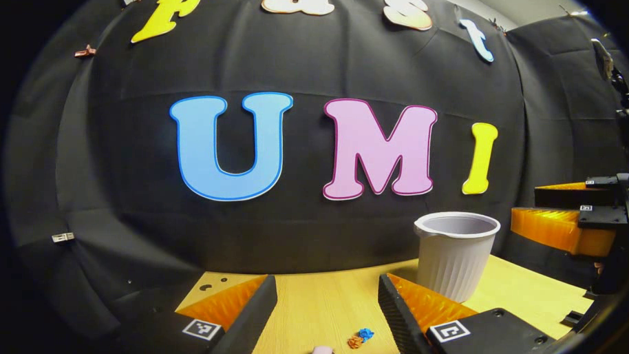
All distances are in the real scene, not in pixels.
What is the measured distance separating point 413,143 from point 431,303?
0.597 metres

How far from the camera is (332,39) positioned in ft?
1.758

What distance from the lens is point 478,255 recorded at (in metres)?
0.368

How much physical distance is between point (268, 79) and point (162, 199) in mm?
477

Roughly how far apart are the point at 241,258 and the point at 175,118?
48.8 cm

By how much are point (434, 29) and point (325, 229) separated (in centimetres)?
95.4

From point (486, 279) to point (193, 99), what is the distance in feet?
3.485

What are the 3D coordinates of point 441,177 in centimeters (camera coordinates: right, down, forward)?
(41.7, 0.1, 63.9)

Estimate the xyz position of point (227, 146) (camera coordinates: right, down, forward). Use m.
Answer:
(-0.226, -0.089, 0.534)

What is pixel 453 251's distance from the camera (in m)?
0.393

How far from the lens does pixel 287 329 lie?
38.9cm

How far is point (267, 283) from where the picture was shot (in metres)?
0.133

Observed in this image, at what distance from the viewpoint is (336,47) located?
541mm

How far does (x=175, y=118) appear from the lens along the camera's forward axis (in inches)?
19.46

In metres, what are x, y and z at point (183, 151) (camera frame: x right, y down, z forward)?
(-0.349, -0.075, 0.507)

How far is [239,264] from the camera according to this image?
591 millimetres

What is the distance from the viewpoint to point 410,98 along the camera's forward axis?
0.596 m

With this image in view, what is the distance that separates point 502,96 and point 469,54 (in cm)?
25.3
